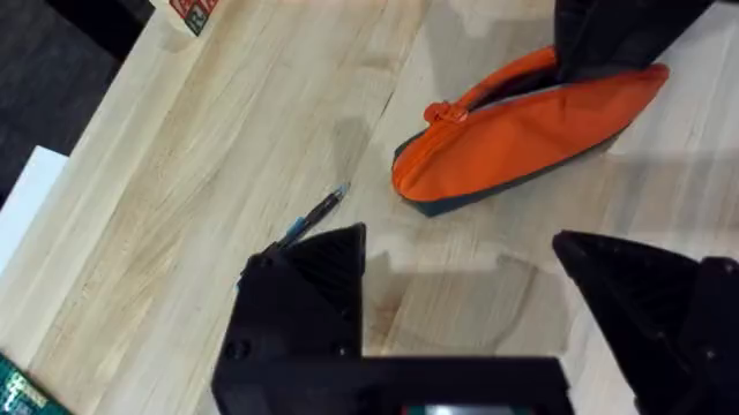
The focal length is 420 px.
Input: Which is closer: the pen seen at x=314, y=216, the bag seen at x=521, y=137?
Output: The bag.
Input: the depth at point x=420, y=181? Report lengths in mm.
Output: Roughly 352 mm.
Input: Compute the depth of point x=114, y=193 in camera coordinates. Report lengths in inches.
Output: Roughly 17.9 in.
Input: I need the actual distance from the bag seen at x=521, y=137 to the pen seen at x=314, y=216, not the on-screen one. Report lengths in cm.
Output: Roughly 19.9 cm.
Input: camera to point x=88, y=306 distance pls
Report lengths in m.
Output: Roughly 0.428 m.
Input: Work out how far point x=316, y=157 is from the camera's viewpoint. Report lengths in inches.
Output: Roughly 16.9 in.
